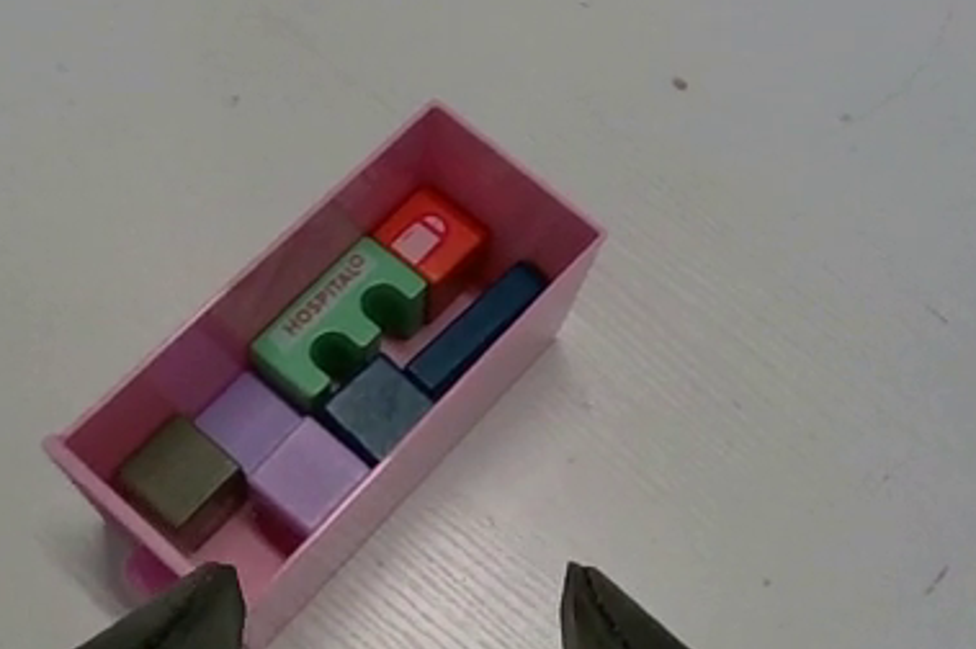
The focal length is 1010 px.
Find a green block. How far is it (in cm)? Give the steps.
Pixel: (366, 297)
Edges: (279, 388), (407, 265)
Apparent span = √((407 − 279)² + (388 − 265)²) = 178 px
Actual span ≈ 6.2 cm
Depth = focal length × actual span / apparent span = 1010 × 6.2 / 178 = 35.2 cm
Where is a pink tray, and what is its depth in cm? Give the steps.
Pixel: (433, 153)
Edges: (127, 573), (513, 162)
Apparent span = √((513 − 127)² + (573 − 162)²) = 564 px
Actual span ≈ 17.7 cm
Depth = focal length × actual span / apparent span = 1010 × 17.7 / 564 = 31.7 cm
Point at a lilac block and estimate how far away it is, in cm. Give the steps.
Pixel: (245, 418)
Edges: (222, 393), (276, 448)
Apparent span = √((276 − 222)² + (448 − 393)²) = 77 px
Actual span ≈ 2.7 cm
Depth = focal length × actual span / apparent span = 1010 × 2.7 / 77 = 35.4 cm
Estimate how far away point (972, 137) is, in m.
0.432
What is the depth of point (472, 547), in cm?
35.4
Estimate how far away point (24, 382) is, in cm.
35.9
